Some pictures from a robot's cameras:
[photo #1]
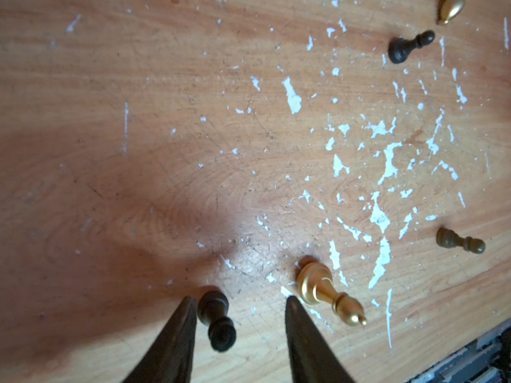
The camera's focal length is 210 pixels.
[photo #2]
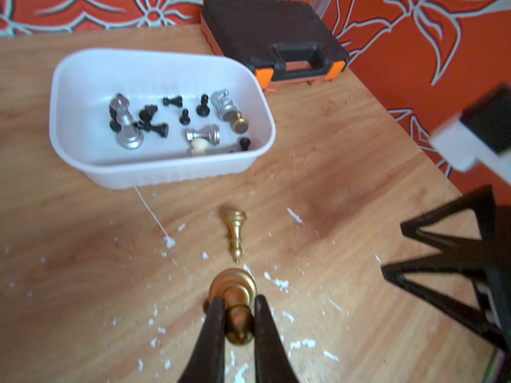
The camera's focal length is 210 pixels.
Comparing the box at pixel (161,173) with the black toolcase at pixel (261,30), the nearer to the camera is the box.
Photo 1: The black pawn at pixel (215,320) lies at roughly 11cm from the camera.
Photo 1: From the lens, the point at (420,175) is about 19cm away.
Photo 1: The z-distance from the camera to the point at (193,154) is 11cm.
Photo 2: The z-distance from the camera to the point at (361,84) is 54cm.
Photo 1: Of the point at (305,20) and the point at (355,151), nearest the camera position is the point at (305,20).
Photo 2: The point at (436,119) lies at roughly 53cm from the camera.
